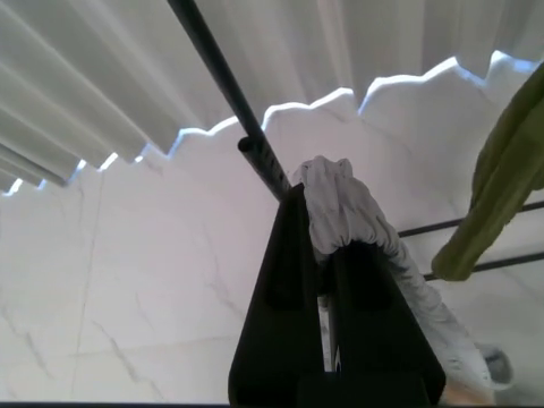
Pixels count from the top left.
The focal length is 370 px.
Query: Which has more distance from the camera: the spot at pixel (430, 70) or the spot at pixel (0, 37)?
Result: spot at pixel (430, 70)
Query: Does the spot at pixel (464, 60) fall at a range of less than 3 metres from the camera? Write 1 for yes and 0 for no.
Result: 1
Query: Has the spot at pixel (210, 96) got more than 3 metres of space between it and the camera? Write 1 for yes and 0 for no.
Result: 0
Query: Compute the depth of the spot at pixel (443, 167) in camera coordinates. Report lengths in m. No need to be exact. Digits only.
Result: 1.2
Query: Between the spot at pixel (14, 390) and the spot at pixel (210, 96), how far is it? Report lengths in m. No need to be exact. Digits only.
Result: 1.3
